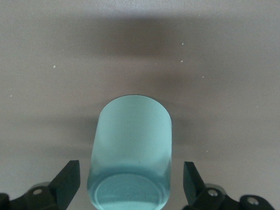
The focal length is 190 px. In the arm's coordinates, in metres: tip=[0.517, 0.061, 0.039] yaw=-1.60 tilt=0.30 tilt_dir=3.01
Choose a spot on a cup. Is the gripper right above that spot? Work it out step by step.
Cup: pixel (130, 141)
Spot straight below the gripper: (133, 167)
Gap right in the picture ≈ 0.001 m
Gap up in the picture ≈ 0.038 m
Picture right, in the arm's axes = (cos(yaw), sin(yaw)) = (cos(-1.60), sin(-1.60)) = (-0.029, -1.000)
Picture up, in the arm's axes = (-sin(yaw), cos(yaw)) = (1.000, -0.029)
Move = gap right × picture right + gap up × picture up = 0.001 × (-0.029, -1.000) + 0.038 × (1.000, -0.029) = (0.038, -0.002) m
Goal = tip + move = (0.517, 0.061) + (0.038, -0.002) = (0.555, 0.059) m
Length of the move = √(0.038² + (-0.002)²) = 0.038 m
Lined up (within 0.02 m)? 0.038 ≥ 0.02, so no
